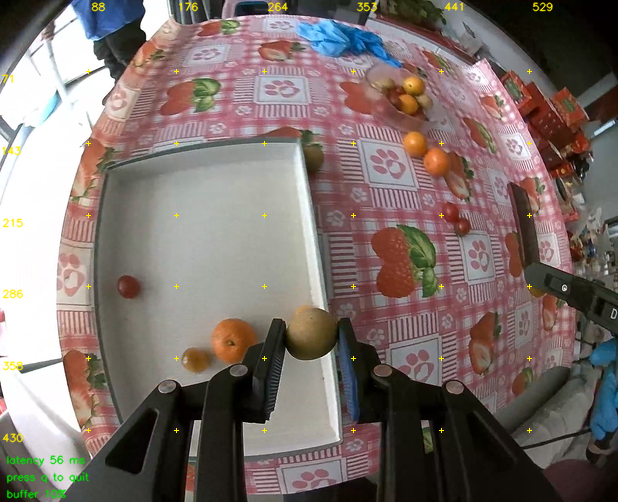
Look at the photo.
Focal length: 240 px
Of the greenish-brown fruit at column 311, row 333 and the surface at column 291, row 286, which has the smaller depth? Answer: greenish-brown fruit at column 311, row 333
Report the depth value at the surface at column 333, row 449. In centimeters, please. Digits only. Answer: 20.1
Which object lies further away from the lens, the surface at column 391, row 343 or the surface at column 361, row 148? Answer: surface at column 361, row 148
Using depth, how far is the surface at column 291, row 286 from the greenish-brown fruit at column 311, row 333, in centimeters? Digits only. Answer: 11.6
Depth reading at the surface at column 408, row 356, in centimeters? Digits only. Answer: 23.5
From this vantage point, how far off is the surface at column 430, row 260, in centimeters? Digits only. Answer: 26.1
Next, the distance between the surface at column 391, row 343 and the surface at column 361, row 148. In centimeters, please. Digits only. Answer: 23.3
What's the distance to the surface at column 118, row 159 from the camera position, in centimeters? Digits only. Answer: 20.5
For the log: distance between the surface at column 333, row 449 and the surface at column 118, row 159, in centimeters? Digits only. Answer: 42.8
